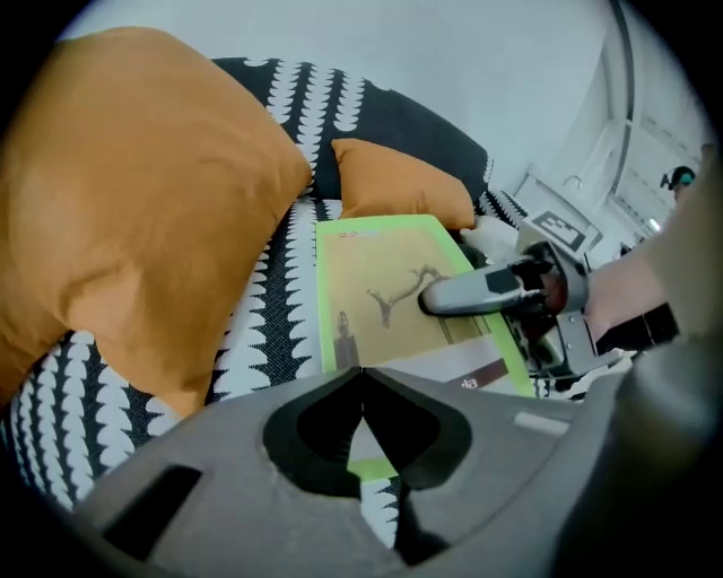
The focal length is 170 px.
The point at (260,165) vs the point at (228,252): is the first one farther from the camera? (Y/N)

Y

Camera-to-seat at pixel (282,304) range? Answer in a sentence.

From where the picture was taken, the seat at pixel (282,304) is about 0.154 meters away.

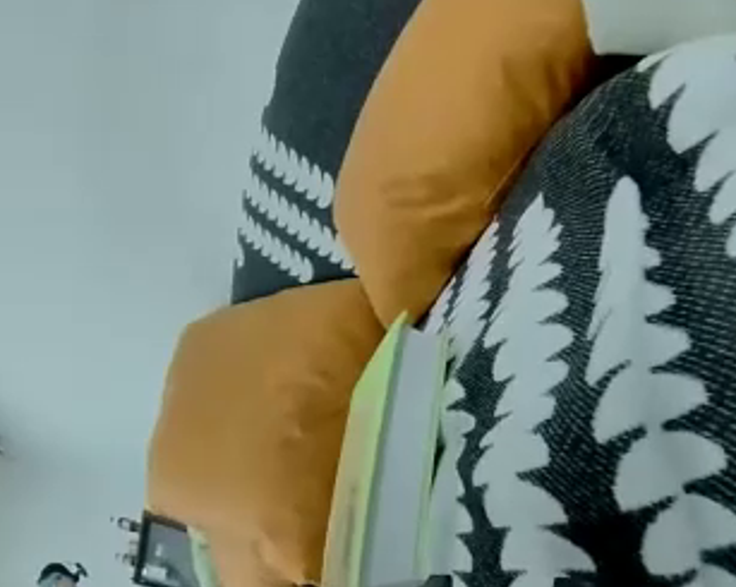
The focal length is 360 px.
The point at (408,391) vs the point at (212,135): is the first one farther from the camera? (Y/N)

N

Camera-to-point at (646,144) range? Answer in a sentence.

From where the picture was taken, the point at (646,144) is about 0.112 meters away.

